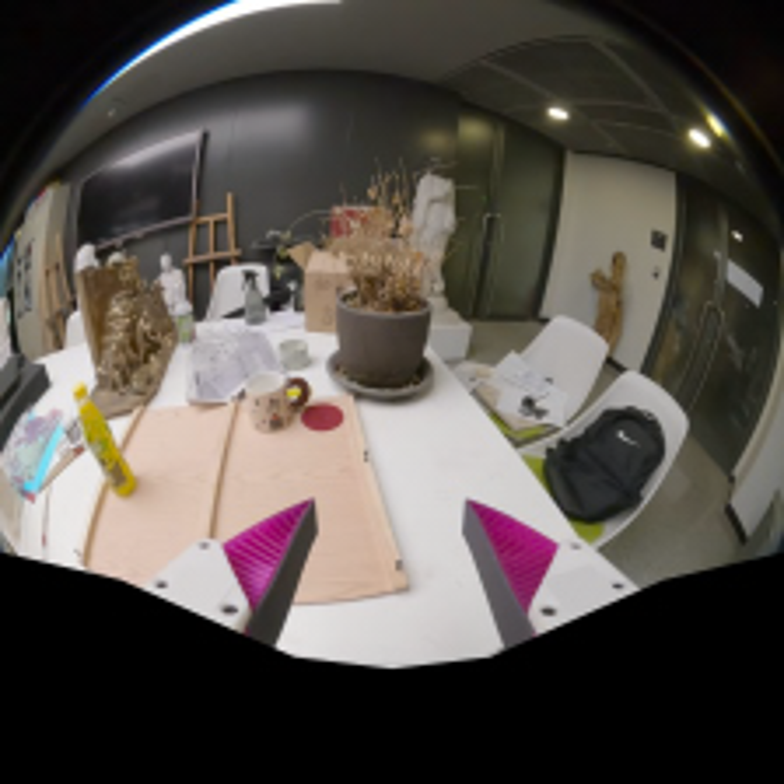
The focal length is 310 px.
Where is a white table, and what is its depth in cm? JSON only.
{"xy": [404, 491], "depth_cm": 49.9}
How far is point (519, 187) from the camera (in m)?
2.81
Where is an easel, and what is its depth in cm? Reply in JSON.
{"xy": [211, 246], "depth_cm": 201.3}
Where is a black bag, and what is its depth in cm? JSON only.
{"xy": [603, 460], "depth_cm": 78.6}
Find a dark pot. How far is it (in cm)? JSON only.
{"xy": [383, 334], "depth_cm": 63.8}
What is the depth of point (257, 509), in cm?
42.7
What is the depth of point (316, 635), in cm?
27.7
